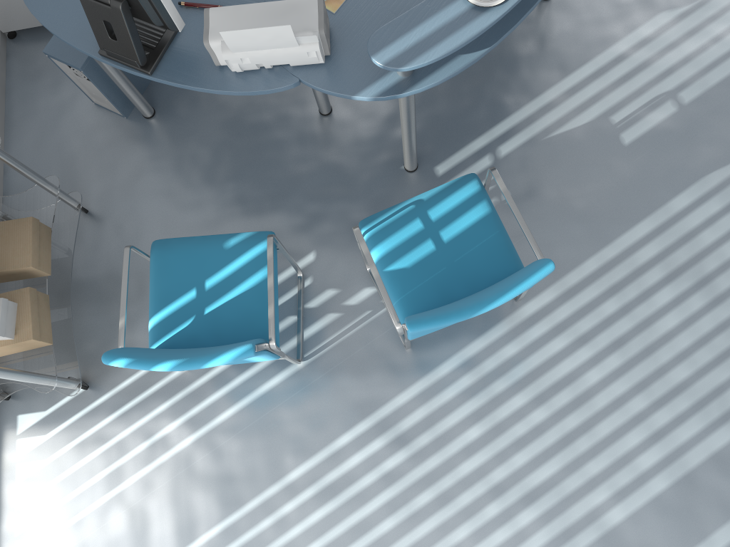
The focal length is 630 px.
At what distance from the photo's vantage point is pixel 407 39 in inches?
76.0

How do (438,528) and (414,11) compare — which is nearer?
(414,11)

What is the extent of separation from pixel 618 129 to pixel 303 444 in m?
1.89

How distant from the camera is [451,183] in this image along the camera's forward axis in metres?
2.34

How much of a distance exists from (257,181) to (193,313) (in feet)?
2.61

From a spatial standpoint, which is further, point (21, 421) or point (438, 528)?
point (21, 421)

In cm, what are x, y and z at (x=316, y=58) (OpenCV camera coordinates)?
(-15, -69, 203)

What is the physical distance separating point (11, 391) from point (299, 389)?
46.2 inches

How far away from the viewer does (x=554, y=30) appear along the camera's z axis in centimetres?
290

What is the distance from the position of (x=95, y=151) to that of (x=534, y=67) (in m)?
2.07

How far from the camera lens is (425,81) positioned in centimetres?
204

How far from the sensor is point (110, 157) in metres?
2.95

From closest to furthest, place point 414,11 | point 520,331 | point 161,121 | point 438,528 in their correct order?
point 414,11, point 438,528, point 520,331, point 161,121

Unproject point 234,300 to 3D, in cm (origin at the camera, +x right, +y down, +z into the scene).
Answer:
(-47, 10, 230)

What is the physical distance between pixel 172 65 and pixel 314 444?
1.51 metres

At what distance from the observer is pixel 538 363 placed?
8.28 ft

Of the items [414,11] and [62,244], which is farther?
[62,244]

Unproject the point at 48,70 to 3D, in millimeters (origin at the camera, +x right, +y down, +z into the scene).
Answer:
(-1554, -1000, 3107)

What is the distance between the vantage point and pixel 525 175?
273cm

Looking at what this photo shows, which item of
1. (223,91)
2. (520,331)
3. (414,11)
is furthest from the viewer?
(520,331)

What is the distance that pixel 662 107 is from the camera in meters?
2.75

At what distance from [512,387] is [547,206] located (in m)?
0.78

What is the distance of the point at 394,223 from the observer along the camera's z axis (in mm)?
2304
